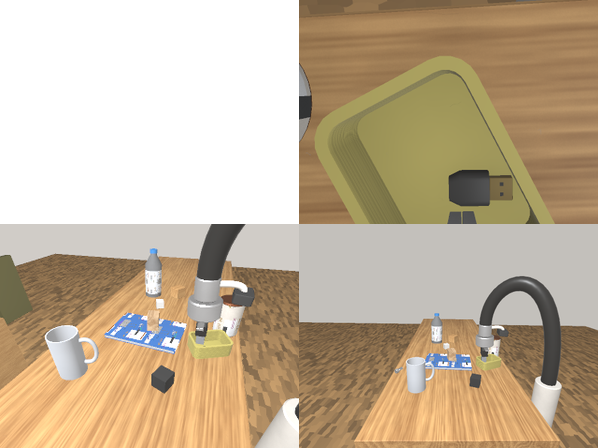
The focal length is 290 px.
[request] Could you estimate how far point (x=448, y=3) is from the camera? [centimeters]
[reply] ~104.5 cm
[request] If I drew a straight line from the tray at pixel (x=420, y=155) to the USB stick at pixel (x=479, y=187), how long would it be? [centimeters]
[reply] ~3.5 cm
[request] What's the depth of the USB stick at pixel (x=479, y=187) in this frame? [centimeters]
[reply] ~14.7 cm
[request] Give me the range from the camera to the tray at pixel (x=420, y=155). [centimeters]
[reply] ~15.6 cm
[request] How far into the scene is point (x=560, y=70), counting from the camera? [centimeters]
[reply] ~15.2 cm
[request] From the camera, how far is point (x=443, y=211)? [centimeters]
[reply] ~15.8 cm
